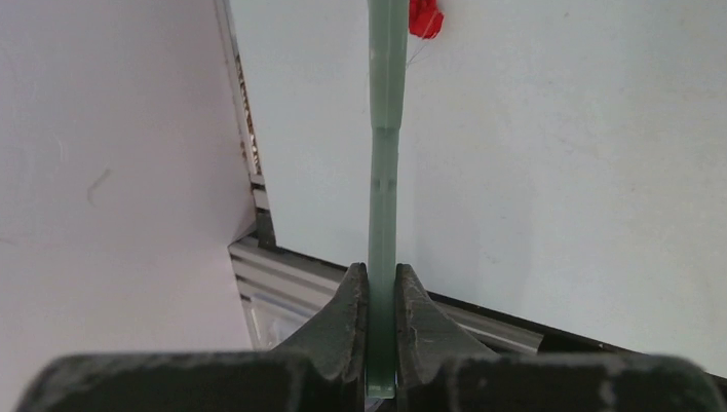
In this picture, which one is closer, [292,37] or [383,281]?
[383,281]

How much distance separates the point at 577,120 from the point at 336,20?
0.619 feet

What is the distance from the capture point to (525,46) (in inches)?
10.34

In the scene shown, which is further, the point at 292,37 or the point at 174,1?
the point at 174,1

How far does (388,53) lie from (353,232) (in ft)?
0.988

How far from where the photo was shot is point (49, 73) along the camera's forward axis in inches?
14.30

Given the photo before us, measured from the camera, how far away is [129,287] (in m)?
0.447

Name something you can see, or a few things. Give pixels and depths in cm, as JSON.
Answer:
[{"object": "pale worktop", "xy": [621, 178], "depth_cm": 25.6}, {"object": "paper scraps", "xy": [424, 9], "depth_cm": 27.8}, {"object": "hand brush", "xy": [386, 126], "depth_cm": 12.0}]

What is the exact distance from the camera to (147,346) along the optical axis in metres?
0.474

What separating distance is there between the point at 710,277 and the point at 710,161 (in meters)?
0.072

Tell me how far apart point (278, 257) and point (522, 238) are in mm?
285

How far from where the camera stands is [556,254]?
300mm

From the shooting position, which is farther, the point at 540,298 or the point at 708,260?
the point at 540,298

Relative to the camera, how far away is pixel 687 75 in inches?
8.66

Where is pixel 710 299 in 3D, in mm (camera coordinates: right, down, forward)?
(210, 57, 251)

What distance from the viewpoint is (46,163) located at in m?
0.372

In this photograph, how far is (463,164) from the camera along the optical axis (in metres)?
0.317

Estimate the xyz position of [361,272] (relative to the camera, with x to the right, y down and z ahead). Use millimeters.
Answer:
(0, 19, 127)
